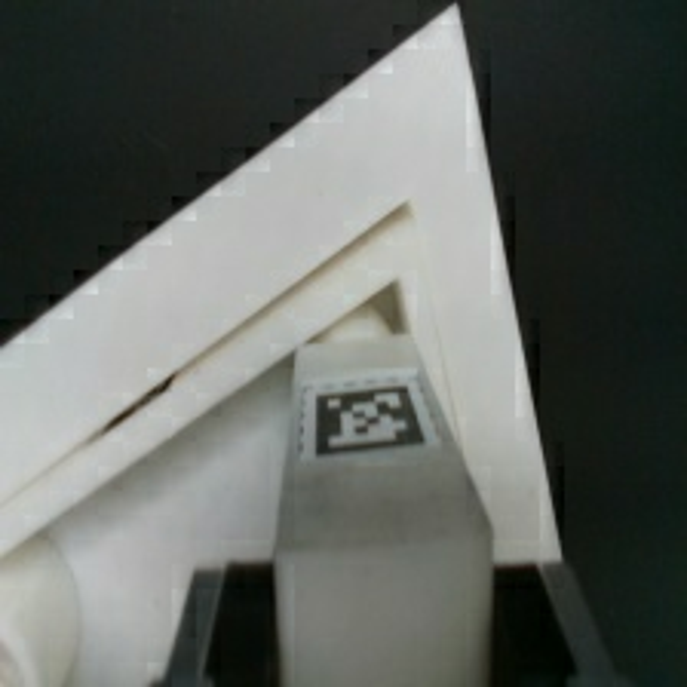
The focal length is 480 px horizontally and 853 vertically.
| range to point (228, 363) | 5.0 in |
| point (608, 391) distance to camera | 6.5 in |
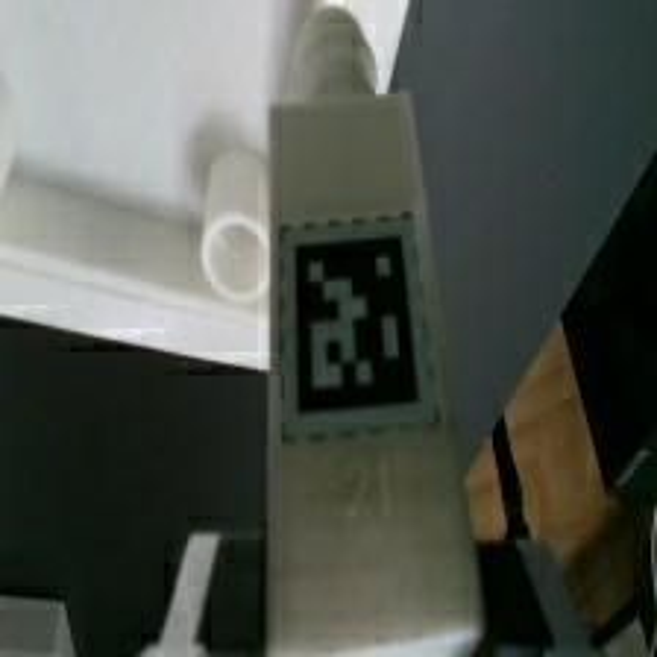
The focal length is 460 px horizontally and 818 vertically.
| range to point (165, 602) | 17.7 in |
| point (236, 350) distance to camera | 9.3 in |
